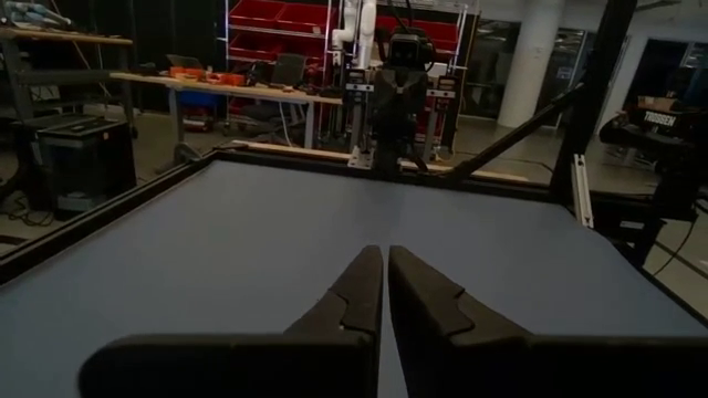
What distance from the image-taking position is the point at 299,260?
441 mm

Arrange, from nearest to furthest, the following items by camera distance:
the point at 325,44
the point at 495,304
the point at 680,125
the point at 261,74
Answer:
the point at 495,304 < the point at 680,125 < the point at 261,74 < the point at 325,44

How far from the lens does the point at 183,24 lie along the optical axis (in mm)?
4039

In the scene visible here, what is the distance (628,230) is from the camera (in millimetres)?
750

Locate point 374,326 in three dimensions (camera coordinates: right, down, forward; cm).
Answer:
(0.3, 2.2, 6.3)

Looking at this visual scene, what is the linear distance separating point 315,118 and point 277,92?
38.4 centimetres

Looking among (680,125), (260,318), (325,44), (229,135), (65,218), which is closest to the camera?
(260,318)

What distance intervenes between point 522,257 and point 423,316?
0.493m

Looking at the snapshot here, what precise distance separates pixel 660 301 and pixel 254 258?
503mm

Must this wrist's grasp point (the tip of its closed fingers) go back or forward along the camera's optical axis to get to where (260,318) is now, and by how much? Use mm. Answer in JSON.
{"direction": "forward", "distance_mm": 227}

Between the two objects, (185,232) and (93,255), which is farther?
(185,232)

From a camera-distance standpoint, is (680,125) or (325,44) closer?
(680,125)

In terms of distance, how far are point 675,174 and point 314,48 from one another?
3722 mm

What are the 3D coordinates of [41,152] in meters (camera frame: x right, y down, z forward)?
(-1.819, -0.292, 2.048)

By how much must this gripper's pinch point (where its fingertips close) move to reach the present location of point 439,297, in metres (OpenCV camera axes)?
(0.007, 0.000, -0.038)

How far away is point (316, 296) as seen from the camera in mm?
376

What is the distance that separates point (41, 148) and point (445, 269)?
8.274 ft

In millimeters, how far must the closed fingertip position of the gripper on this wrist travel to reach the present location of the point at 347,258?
350

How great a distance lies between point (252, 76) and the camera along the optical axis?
3.033 metres

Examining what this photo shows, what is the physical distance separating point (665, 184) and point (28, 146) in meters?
2.916

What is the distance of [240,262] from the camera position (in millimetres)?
422

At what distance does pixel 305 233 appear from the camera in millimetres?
505

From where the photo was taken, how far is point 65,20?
11.417 feet

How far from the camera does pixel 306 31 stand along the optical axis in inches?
152.12

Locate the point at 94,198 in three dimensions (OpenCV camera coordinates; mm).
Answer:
(-1625, -25, 2202)

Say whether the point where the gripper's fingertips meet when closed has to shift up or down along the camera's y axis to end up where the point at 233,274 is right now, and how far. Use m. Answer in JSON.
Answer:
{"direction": "down", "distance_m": 0.061}

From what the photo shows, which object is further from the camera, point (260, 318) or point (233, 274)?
point (233, 274)
